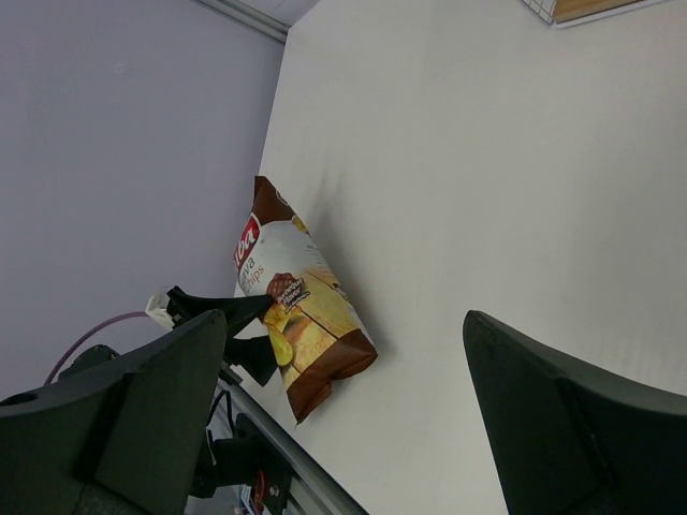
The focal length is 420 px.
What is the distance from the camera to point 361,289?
48.6 cm

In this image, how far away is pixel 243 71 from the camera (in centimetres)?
86.9

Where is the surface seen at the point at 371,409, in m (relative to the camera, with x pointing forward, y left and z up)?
(0.431, -0.025, -0.151)

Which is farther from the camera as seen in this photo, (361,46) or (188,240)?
(188,240)

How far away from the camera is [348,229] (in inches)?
20.98

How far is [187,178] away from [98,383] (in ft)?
2.672

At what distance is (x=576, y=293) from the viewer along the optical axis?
280 mm

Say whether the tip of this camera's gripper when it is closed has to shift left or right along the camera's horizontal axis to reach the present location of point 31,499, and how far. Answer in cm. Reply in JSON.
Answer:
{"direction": "left", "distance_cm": 4.5}

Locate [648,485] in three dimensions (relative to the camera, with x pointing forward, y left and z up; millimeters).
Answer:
(61, -44, -33)

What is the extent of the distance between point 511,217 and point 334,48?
0.477m

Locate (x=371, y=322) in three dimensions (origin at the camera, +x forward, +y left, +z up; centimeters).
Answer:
(45.8, -2.6, -6.5)

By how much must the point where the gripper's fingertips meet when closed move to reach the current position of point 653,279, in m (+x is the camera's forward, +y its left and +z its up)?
(0.095, -0.181, 0.009)

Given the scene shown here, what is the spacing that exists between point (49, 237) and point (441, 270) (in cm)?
68.2

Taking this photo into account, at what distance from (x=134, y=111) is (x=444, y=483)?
30.85 inches

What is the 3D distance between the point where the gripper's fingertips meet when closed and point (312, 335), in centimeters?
27.0

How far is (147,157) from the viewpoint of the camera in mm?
785

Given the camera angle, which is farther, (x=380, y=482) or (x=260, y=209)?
(x=260, y=209)

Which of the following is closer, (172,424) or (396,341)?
(172,424)

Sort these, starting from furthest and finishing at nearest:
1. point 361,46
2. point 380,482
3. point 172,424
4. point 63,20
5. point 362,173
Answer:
point 63,20 → point 361,46 → point 362,173 → point 380,482 → point 172,424

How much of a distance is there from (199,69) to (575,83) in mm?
733

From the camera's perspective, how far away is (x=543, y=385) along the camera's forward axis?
3.48 inches

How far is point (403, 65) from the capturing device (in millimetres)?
499

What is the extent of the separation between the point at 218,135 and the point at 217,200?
13.1 centimetres

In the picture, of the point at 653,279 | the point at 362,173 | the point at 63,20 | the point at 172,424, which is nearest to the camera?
the point at 172,424

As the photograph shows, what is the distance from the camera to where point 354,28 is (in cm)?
62.3

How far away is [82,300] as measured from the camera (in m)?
0.748

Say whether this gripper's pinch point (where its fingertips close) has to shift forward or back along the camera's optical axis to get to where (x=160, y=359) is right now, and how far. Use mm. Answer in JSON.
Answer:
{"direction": "back", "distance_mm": 52}
